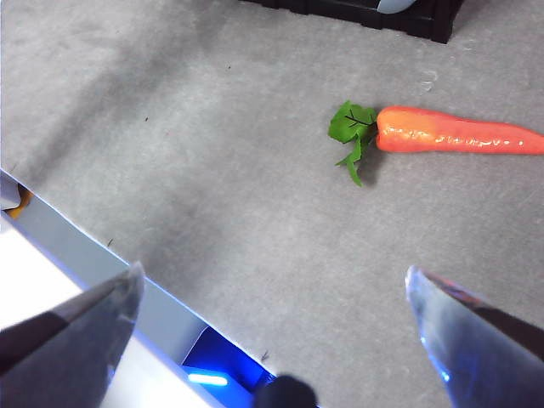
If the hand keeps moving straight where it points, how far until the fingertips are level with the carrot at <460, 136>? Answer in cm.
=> 20.0 cm
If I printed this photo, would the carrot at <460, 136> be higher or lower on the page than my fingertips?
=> higher
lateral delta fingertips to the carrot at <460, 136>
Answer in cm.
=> 15.0 cm to the right
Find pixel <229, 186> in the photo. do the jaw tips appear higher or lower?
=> lower
